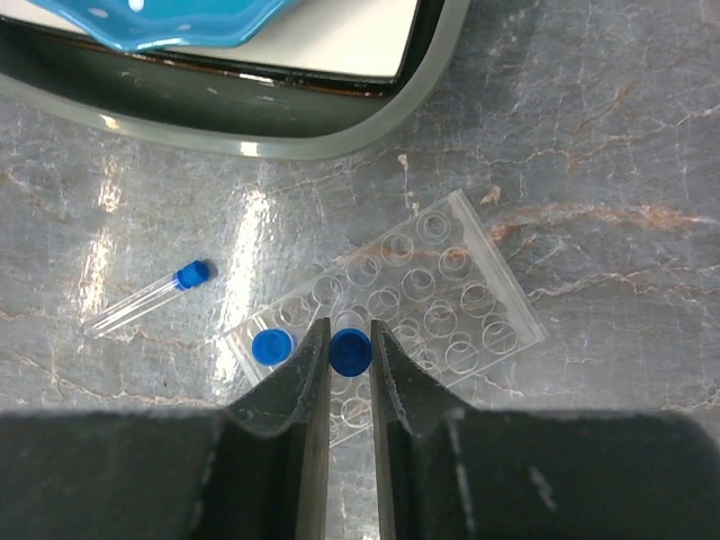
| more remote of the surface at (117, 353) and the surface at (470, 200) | surface at (117, 353) |
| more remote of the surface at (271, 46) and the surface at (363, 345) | surface at (271, 46) |
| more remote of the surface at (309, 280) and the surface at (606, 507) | surface at (309, 280) |
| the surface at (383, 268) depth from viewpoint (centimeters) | 23.1 |
